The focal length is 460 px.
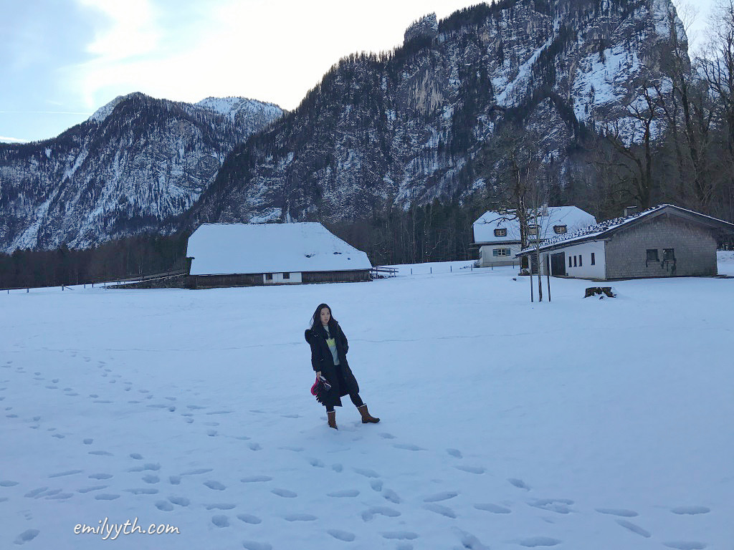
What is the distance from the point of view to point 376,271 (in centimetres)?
5684

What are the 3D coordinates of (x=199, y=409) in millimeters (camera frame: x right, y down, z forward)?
(-2950, 2369, 8172)

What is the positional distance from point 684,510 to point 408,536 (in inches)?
100

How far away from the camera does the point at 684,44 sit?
36.1 metres

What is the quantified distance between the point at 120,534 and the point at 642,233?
31.2 meters

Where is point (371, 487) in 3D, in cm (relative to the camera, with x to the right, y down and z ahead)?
(5, 225, 492)

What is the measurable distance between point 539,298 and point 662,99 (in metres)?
23.9

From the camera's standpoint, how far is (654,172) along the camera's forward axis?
58.8 m

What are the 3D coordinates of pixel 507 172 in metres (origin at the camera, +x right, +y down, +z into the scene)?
(14.27, -10.47, 47.22)

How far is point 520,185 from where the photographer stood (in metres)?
42.9

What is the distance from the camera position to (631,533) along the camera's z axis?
12.8 ft

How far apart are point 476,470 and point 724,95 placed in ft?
126

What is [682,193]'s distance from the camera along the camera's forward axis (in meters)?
43.3

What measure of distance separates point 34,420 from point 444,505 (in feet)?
23.0

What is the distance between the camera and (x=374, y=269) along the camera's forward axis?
189 ft

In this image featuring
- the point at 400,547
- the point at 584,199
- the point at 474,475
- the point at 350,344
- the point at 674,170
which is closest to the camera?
the point at 400,547

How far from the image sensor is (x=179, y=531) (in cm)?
412

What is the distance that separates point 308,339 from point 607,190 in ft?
160

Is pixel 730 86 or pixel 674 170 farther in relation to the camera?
pixel 674 170

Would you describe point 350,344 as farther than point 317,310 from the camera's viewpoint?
Yes

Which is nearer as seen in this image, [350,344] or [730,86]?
[350,344]

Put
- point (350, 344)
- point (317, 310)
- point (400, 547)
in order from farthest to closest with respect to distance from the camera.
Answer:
1. point (350, 344)
2. point (317, 310)
3. point (400, 547)

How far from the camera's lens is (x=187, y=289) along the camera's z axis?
148ft
